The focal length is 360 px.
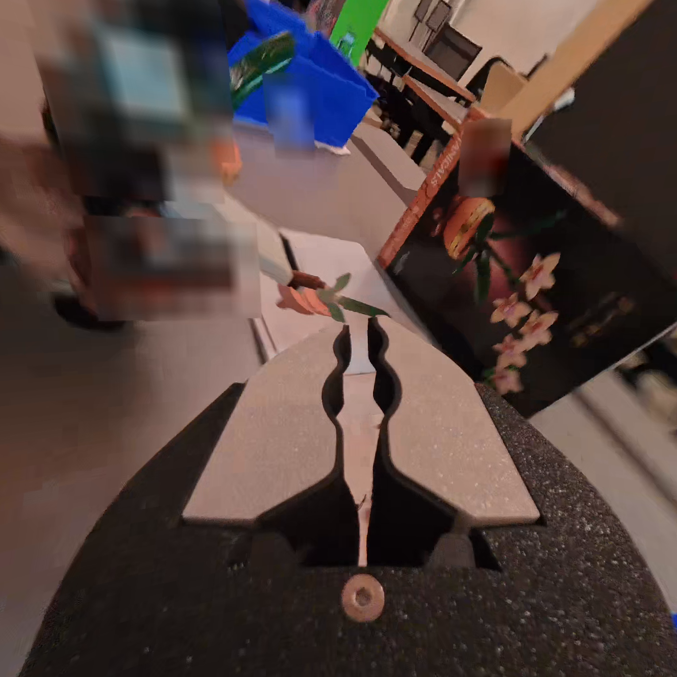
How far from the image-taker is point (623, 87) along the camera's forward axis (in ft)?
1.145

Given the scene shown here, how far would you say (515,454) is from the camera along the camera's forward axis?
71mm

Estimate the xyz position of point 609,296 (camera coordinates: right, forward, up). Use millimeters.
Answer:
(209, 258, 31)

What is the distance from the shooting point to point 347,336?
0.386 feet

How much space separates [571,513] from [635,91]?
470 mm

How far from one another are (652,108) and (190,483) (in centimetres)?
49.4

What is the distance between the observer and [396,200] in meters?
0.633

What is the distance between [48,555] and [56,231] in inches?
5.90

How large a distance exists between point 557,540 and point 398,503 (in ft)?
0.091

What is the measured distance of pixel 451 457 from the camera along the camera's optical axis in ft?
0.235

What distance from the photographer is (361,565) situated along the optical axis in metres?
0.215

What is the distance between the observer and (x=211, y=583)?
5.1cm

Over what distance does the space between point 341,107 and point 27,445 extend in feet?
1.971

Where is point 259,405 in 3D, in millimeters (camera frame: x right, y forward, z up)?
(-18, 88, -17)

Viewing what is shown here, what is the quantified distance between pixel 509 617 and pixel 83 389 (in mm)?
236

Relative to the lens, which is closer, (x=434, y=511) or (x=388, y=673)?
(x=388, y=673)

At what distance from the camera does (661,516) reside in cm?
36.2

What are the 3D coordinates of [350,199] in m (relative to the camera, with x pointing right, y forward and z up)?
(0.022, 0.544, 0.206)

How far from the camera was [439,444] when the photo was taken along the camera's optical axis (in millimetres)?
75
